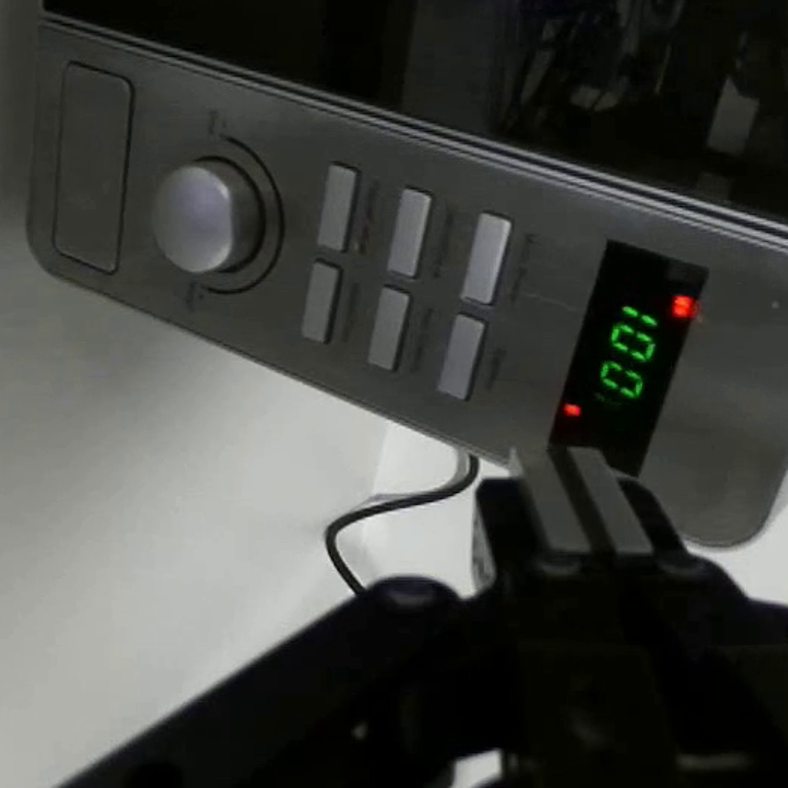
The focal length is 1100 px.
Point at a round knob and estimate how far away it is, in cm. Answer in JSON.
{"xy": [205, 217], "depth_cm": 30.8}
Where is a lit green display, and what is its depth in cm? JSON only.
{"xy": [630, 355], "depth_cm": 26.8}
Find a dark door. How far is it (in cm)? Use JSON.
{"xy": [525, 18], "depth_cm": 25.6}
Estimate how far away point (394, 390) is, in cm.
30.8
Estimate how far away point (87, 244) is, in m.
0.350
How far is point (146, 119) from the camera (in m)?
0.322
